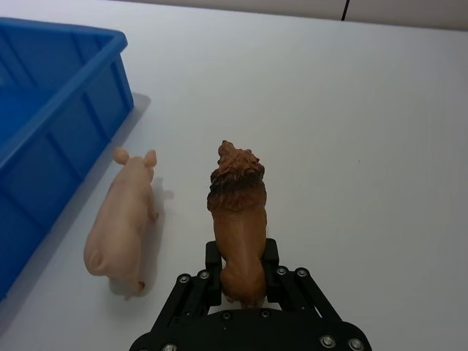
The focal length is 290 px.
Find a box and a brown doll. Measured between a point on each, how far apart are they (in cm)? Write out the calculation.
Box: pixel (73, 125), depth ≈ 21.3 cm
Brown doll: pixel (235, 212), depth ≈ 15.3 cm
Gap across the image ≈ 13.3 cm
Depth gap = 21.3 − 15.3 = 6.0 cm
Total distance = √(gap across the image² + depth gap²) = √(13.3² + 6.0²) = 14.6 cm
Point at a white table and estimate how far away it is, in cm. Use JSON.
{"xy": [365, 110], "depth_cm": 29.7}
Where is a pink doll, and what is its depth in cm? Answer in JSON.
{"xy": [121, 227], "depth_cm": 15.9}
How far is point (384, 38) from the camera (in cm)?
38.7
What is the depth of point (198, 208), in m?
0.225
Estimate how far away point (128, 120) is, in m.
0.289
